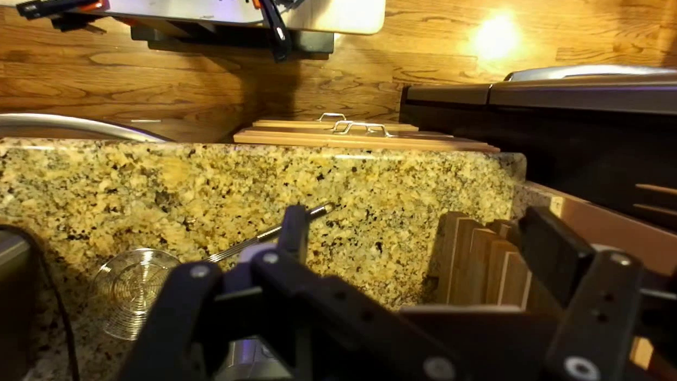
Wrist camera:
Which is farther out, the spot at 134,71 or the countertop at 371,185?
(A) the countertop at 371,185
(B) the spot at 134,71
(B) the spot at 134,71
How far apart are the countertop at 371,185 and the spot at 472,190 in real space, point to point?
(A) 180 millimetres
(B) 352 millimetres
(A) 180 millimetres
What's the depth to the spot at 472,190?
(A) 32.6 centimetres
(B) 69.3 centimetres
(B) 69.3 centimetres
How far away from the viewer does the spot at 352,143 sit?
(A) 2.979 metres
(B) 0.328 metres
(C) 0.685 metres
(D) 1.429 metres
(C) 0.685 metres
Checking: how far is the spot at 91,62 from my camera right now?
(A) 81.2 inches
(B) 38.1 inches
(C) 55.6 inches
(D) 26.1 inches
(C) 55.6 inches
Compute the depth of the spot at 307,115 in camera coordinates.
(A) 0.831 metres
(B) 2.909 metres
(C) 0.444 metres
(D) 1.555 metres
(D) 1.555 metres
